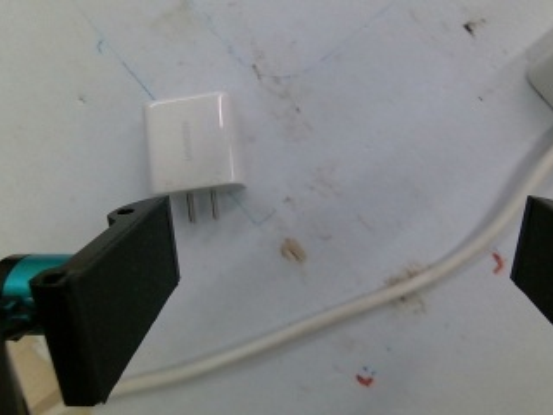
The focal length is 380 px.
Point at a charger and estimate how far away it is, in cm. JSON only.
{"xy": [194, 144], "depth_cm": 18.8}
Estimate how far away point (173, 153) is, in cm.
18.8
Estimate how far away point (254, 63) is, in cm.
21.9
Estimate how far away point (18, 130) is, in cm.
21.9
